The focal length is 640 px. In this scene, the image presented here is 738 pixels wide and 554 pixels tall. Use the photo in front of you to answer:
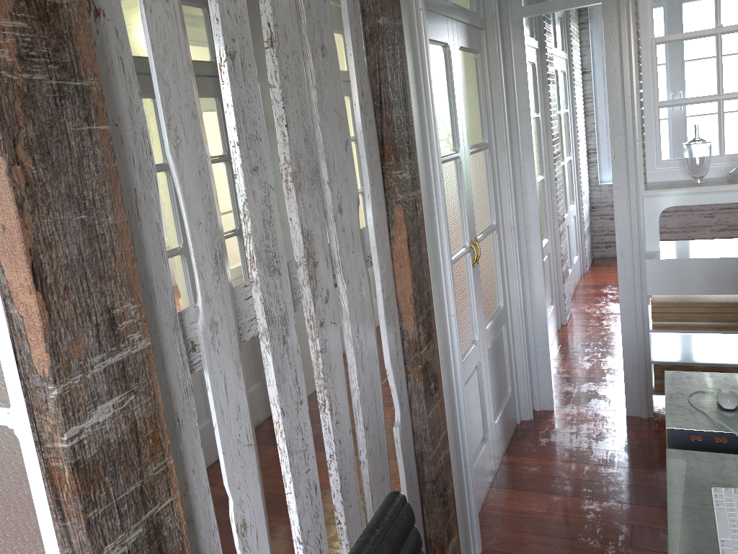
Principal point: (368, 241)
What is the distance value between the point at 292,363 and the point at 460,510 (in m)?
1.28

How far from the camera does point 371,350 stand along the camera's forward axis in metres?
1.82

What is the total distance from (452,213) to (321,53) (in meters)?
1.17

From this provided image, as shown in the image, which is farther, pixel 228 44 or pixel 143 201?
pixel 228 44

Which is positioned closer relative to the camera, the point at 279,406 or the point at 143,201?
the point at 143,201

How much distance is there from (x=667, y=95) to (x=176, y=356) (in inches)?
122

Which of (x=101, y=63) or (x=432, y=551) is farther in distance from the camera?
(x=432, y=551)

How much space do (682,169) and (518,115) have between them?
92 cm

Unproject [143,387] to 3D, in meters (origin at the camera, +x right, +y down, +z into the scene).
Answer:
(-0.34, 0.22, 0.97)

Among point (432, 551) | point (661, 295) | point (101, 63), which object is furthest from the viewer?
point (661, 295)

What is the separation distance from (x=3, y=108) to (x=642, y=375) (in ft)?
10.8

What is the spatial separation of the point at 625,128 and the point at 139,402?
281 centimetres

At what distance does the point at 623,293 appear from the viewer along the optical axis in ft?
10.9

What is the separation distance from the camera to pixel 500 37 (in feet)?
10.4

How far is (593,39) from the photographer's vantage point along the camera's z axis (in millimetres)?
6674

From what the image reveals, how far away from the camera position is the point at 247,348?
12.6 ft

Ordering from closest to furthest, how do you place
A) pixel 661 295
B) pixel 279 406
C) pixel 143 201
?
1. pixel 143 201
2. pixel 279 406
3. pixel 661 295

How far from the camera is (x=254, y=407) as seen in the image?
3.85 m

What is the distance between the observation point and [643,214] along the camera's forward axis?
327 centimetres

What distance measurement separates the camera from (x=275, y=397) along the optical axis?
1383 millimetres

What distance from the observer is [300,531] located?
1.44 m

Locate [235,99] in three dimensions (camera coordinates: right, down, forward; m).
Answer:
(-0.27, -0.29, 1.29)

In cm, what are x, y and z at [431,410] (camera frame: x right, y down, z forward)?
(21, 56, 213)
